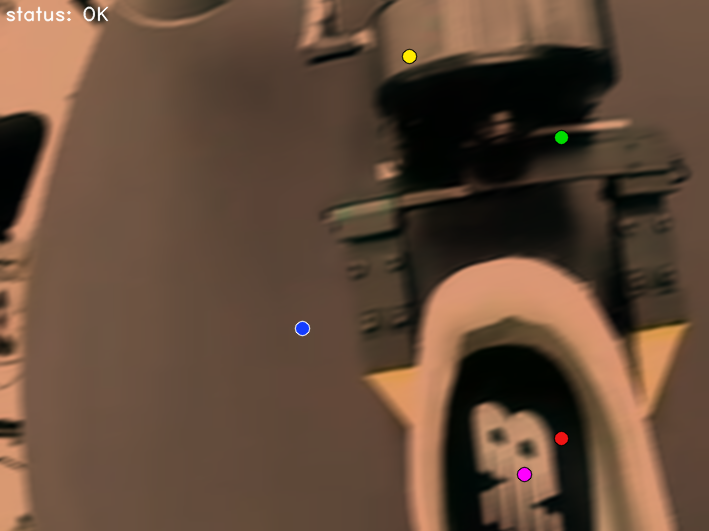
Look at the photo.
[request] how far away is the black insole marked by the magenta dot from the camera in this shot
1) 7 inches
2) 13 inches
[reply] 1
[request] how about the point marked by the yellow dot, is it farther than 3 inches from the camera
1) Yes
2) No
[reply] 1
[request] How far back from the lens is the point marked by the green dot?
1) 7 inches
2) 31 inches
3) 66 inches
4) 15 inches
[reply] 1
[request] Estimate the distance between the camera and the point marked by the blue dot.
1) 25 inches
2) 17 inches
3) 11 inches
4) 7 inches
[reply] 3
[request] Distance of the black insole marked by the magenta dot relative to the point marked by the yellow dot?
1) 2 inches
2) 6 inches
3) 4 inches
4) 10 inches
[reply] 2
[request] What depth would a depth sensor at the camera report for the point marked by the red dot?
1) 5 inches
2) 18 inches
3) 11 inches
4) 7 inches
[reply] 4
